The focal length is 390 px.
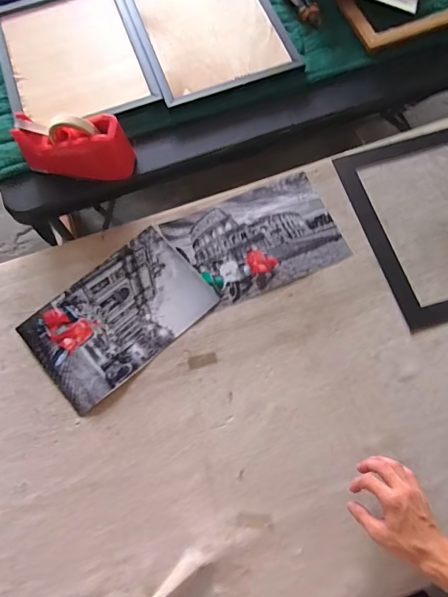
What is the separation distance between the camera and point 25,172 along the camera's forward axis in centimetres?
81.4

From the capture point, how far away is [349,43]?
90.4cm

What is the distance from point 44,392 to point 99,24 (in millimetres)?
842

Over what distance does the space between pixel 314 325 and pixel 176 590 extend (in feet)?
1.452

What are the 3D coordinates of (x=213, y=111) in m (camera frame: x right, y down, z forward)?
(-0.022, -0.401, 0.859)

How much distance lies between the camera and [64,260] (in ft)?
2.382

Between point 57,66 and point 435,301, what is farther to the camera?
point 57,66

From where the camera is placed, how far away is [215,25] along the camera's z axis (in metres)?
0.908

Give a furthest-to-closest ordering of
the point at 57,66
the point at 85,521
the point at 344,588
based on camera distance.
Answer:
the point at 57,66 > the point at 85,521 > the point at 344,588

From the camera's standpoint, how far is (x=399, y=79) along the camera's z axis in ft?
4.003

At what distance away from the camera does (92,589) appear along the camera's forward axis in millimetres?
538

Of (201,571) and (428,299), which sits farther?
(428,299)

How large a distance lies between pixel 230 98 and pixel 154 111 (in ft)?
0.548

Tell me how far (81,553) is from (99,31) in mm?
1057

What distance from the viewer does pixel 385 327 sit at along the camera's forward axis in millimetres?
665

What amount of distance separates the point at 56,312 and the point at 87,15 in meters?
0.736

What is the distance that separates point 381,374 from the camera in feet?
2.082

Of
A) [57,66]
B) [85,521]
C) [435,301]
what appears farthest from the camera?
[57,66]

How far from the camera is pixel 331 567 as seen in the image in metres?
0.530

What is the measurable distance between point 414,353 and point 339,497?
26.1cm

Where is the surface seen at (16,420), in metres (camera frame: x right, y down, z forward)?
(-0.338, 0.200, 0.626)

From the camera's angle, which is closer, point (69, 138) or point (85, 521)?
point (85, 521)

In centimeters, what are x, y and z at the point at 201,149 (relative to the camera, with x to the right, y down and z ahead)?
(-4.7, -31.5, 84.0)
